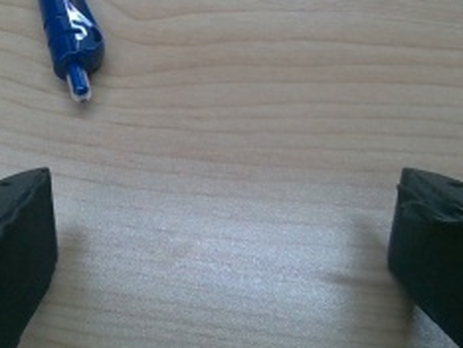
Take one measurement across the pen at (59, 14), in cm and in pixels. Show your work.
Actual size ~ 1.5 cm
Edge pixels: (41, 19), (90, 8)
Size in pixels = sqrt((90 - 41)**2 + (19 - 8)**2) = 50 px
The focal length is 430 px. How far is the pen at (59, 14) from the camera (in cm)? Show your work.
Depth = focal length * actual size / size in pixels = 430 * 1.5 / 50 = 12.9 cm
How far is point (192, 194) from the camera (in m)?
0.11
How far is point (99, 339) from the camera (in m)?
0.10
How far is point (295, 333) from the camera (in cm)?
9.7
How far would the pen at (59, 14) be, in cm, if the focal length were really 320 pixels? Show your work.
Depth = focal length * actual size / size in pixels = 320 * 1.5 / 50 = 9.6 cm
